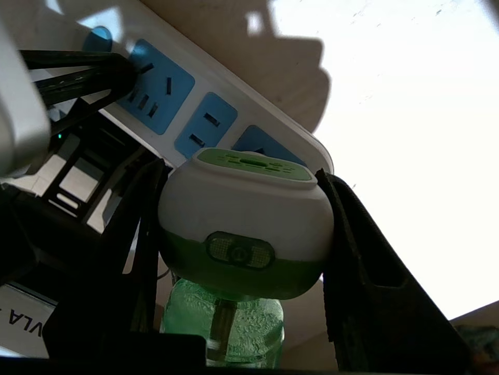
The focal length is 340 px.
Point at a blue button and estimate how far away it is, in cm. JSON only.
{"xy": [100, 36], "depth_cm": 20.7}
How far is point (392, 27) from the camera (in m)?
0.195
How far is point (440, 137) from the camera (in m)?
0.224
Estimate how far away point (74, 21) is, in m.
0.207
